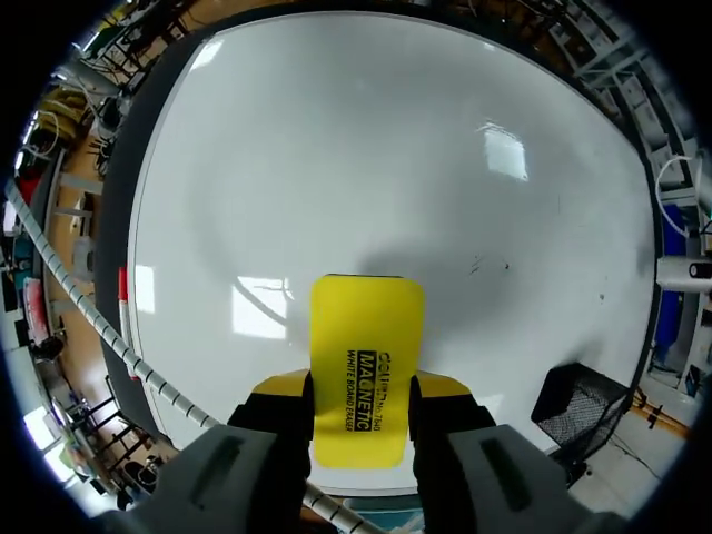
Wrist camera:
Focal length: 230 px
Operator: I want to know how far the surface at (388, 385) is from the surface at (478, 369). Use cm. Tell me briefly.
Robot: Estimated: 13 cm.
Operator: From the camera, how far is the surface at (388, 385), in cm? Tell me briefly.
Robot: 9 cm.
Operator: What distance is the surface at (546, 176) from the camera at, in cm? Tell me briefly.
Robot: Somewhere near 17 cm.
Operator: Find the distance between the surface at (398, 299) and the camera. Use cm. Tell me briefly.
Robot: About 9 cm.
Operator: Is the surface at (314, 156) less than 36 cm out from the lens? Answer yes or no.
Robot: yes
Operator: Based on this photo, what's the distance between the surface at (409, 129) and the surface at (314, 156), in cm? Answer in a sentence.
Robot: It's about 8 cm.
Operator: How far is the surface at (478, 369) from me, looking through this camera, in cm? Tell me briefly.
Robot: Around 17 cm.
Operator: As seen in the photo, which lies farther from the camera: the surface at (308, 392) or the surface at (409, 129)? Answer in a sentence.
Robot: The farther one is the surface at (409, 129).
